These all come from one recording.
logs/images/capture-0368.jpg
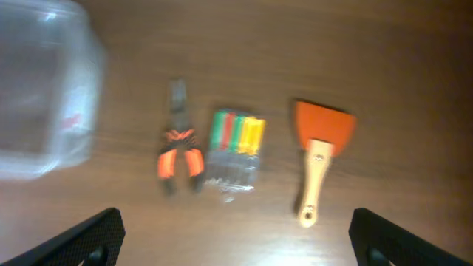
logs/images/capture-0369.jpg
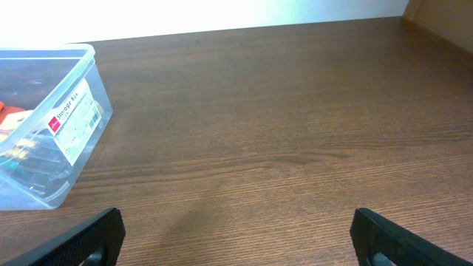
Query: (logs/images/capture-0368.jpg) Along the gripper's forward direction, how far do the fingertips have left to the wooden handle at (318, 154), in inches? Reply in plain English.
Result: Counting only the direction the gripper points, the wooden handle at (318, 154) is ahead of the jaw tips by 9.6in.
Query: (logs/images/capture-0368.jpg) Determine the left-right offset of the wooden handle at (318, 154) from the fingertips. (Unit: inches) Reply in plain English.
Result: Relative to the jaws, the side-to-side position of the wooden handle at (318, 154) is 4.9in right.
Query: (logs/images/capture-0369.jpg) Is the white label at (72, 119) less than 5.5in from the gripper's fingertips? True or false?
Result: false
